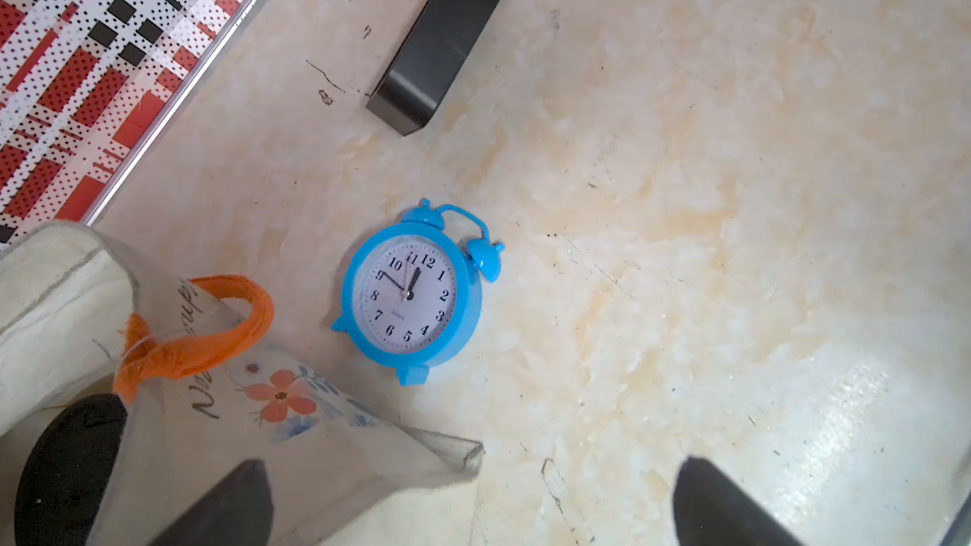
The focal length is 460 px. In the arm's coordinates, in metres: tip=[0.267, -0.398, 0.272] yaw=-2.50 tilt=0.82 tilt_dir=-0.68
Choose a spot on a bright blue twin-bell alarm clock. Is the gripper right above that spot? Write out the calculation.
Bright blue twin-bell alarm clock: pixel (412, 290)
Going straight down, the gripper lands at: (559, 415)
Gap right in the image ≈ -0.107 m
Gap up in the image ≈ 0.086 m
Image right, in the arm's axes = (cos(yaw), sin(yaw)) = (cos(-2.50), sin(-2.50)) = (-0.801, -0.598)
Image up, in the arm's axes = (-sin(yaw), cos(yaw)) = (0.598, -0.801)
Move = gap right × image right + gap up × image up = -0.107 × (-0.801, -0.598) + 0.086 × (0.598, -0.801) = (0.137, -0.005) m
Target = tip + move = (0.267, -0.398) + (0.137, -0.005) = (0.404, -0.403) m
Distance to move = √(0.137² + (-0.005)²) = 0.137 m
Lined up (within 0.02 m)? 0.137 ≥ 0.02, so no
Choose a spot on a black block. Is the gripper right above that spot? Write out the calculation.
Black block: pixel (445, 31)
Going straight down, the gripper lands at: (559, 415)
Gap right in the image ≈ -0.063 m
Gap up in the image ≈ 0.257 m
Image right, in the arm's axes = (cos(yaw), sin(yaw)) = (cos(-2.50), sin(-2.50)) = (-0.801, -0.598)
Image up, in the arm's axes = (-sin(yaw), cos(yaw)) = (0.598, -0.801)
Move = gap right × image right + gap up × image up = -0.063 × (-0.801, -0.598) + 0.257 × (0.598, -0.801) = (0.204, -0.168) m
Target = tip + move = (0.267, -0.398) + (0.204, -0.168) = (0.471, -0.566) m
Distance to move = √(0.204² + (-0.168)²) = 0.264 m
Lined up (within 0.02 m)? 0.264 ≥ 0.02, so no
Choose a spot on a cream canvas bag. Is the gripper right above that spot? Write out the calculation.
Cream canvas bag: pixel (24, 304)
Going straight down, the gripper lands at: (559, 415)
Gap right in the image ≈ -0.234 m
Gap up in the image ≈ 0.053 m
Image right, in the arm's axes = (cos(yaw), sin(yaw)) = (cos(-2.50), sin(-2.50)) = (-0.801, -0.598)
Image up, in the arm's axes = (-sin(yaw), cos(yaw)) = (0.598, -0.801)
Move = gap right × image right + gap up × image up = -0.234 × (-0.801, -0.598) + 0.053 × (0.598, -0.801) = (0.219, 0.097) m
Target = tip + move = (0.267, -0.398) + (0.219, 0.097) = (0.486, -0.301) m
Distance to move = √(0.219² + 0.097²) = 0.240 m
Lined up (within 0.02 m)? 0.240 ≥ 0.02, so no
